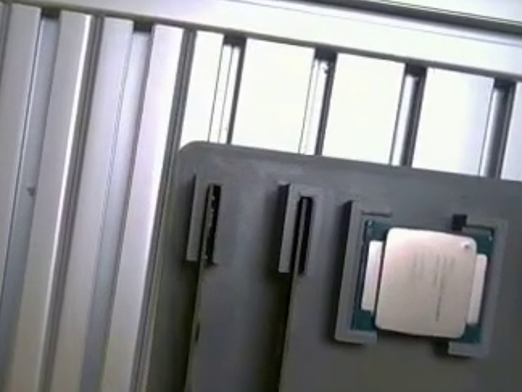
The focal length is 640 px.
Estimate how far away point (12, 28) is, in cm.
27.5
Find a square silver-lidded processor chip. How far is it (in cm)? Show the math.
Position in the image: (427, 270)
Endpoints: (420, 333), (432, 231)
Span in the image = sqrt((432 - 420)**2 + (333 - 231)**2) = 103 px
Real span ~ 4.2 cm
Depth = focal length * real span / span in the image = 640 * 4.2 / 103 = 26.1 cm
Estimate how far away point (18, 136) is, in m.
0.277
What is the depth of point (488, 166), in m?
0.279
